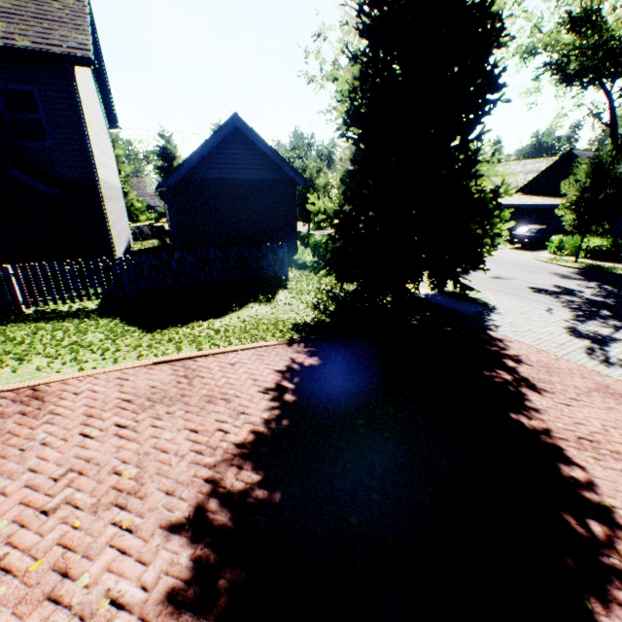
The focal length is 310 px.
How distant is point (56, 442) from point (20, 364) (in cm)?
302

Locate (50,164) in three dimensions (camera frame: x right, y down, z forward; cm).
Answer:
(-861, -482, 1026)

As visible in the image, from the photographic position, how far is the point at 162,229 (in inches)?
990

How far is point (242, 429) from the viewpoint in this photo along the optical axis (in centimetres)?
478

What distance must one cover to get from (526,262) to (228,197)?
1875cm

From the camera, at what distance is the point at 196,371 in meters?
6.33

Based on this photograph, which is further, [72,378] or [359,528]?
[72,378]

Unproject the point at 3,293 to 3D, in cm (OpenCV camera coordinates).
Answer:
(-831, -49, 841)

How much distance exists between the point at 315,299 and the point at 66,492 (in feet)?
28.0

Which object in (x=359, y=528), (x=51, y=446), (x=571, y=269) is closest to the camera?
(x=359, y=528)

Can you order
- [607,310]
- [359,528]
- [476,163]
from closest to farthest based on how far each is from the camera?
[359,528]
[476,163]
[607,310]

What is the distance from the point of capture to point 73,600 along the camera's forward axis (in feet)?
8.64

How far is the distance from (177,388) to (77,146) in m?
9.95

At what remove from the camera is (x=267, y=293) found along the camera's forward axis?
10.9 meters

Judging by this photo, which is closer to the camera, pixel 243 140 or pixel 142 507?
pixel 142 507

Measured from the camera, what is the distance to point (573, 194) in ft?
60.2

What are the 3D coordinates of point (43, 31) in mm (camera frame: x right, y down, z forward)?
(-8441, -8809, 9805)

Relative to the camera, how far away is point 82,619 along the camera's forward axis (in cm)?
252

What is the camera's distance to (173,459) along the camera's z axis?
4.14m

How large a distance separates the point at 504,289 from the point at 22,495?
1698cm

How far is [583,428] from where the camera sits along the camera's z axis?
5.51 m

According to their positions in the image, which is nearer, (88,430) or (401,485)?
(401,485)

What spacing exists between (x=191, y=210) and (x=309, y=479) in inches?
456
